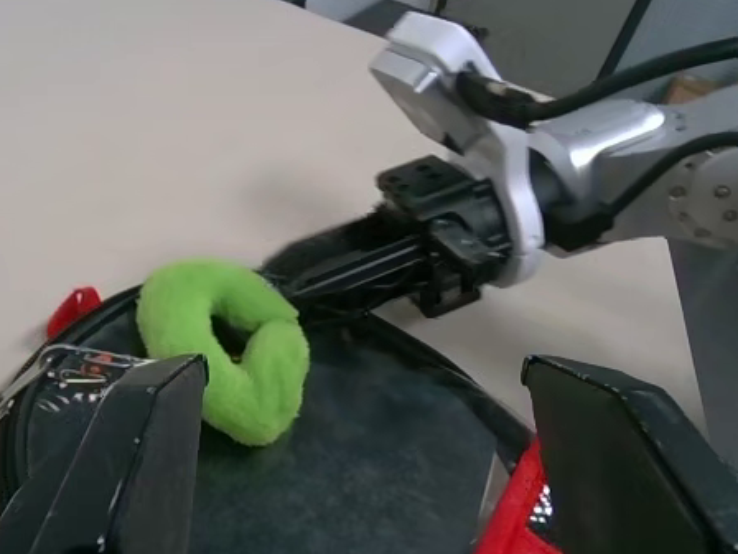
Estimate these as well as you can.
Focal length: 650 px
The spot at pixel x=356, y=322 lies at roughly 28.8 cm from the camera.
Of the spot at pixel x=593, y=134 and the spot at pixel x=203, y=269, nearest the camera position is the spot at pixel x=203, y=269.
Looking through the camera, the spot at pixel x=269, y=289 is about 25.1 cm away.
